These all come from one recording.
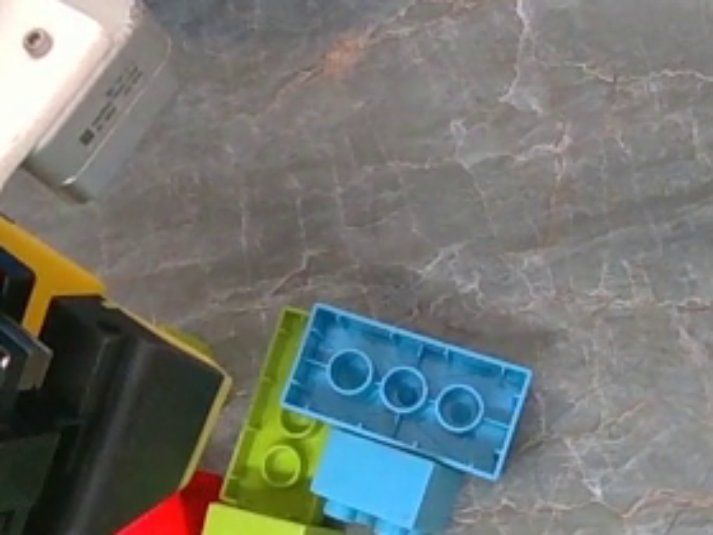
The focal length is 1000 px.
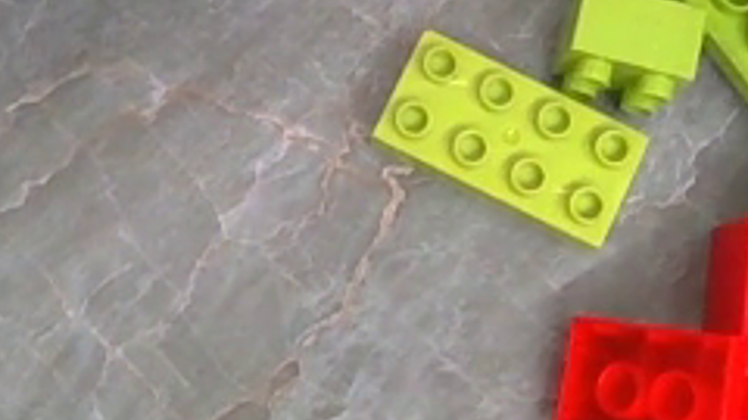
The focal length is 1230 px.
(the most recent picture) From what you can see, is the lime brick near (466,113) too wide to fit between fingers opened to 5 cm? No.
